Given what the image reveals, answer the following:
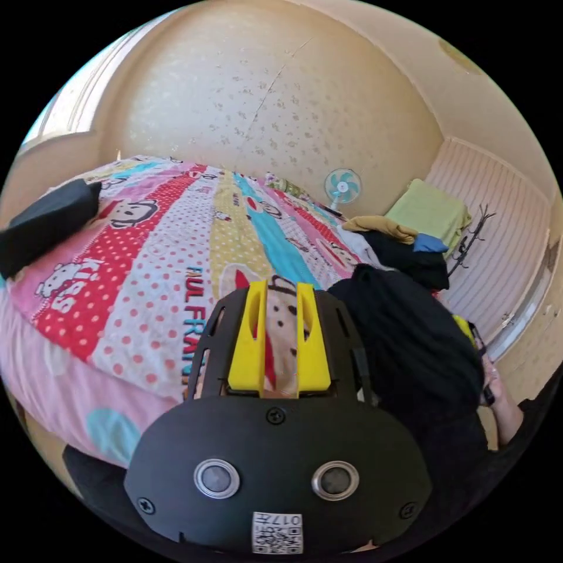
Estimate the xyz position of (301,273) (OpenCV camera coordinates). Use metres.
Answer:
(0.041, -0.034, 0.392)

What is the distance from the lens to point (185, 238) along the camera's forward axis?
11.47 inches

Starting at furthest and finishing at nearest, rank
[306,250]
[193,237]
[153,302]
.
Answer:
[306,250] → [193,237] → [153,302]

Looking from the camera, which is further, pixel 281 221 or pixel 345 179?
pixel 345 179

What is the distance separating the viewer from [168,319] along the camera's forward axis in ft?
0.529

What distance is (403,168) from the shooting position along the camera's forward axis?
5.808ft

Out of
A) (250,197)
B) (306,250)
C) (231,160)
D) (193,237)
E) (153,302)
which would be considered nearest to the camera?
(153,302)

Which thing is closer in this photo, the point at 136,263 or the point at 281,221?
the point at 136,263

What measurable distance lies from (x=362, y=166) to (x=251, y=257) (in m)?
2.283

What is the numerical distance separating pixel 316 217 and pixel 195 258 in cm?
97.4

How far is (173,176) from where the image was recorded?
66.4cm

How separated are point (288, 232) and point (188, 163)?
1444mm

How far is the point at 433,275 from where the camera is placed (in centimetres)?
69.6

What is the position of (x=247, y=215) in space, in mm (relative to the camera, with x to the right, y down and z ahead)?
(-132, -259, 555)

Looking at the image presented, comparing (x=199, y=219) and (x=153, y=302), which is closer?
(x=153, y=302)

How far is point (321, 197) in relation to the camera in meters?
1.814

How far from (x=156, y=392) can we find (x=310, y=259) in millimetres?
462

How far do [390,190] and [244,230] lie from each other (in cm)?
273.1

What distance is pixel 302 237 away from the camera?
0.628 meters

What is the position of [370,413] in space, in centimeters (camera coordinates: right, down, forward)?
(3.1, 4.5, 4.5)

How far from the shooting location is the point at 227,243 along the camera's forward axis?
0.343 meters

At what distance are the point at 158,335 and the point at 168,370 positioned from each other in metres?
0.039

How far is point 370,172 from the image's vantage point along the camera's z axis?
5.723 feet
